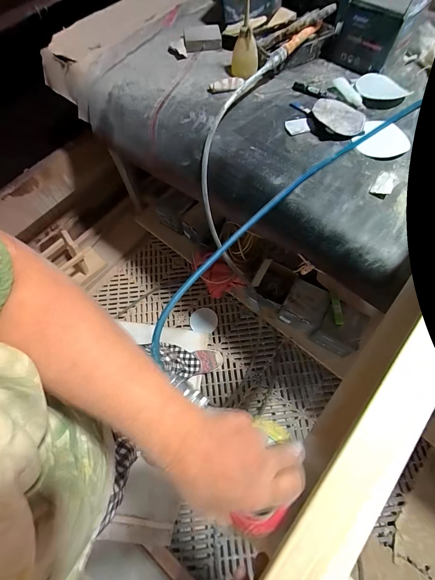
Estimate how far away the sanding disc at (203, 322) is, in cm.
114.4
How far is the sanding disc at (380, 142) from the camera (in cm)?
54.3
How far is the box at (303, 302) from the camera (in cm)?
92.3
